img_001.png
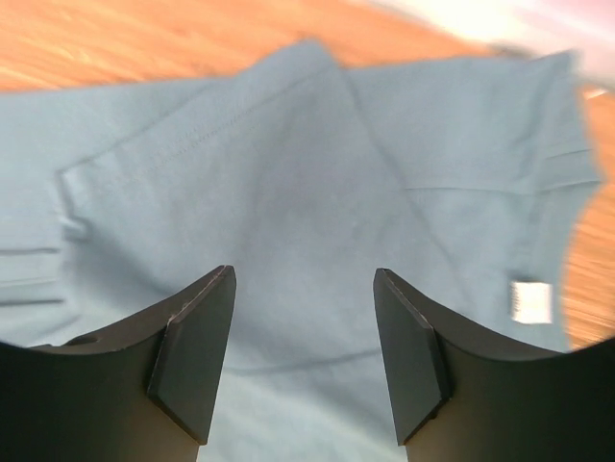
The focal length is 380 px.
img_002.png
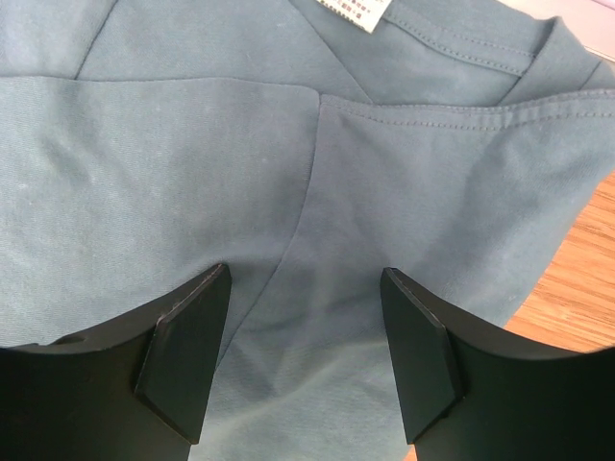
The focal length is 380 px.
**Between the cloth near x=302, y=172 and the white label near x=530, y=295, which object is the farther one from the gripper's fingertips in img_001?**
white label

